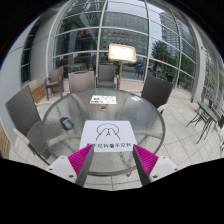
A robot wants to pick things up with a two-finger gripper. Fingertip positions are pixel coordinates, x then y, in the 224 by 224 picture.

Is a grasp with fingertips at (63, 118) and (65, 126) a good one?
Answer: No

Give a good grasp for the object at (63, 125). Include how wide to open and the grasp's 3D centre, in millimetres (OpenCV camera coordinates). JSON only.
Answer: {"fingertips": [[60, 127], [71, 120]], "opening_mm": 83, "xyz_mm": [-268, 71, 457]}

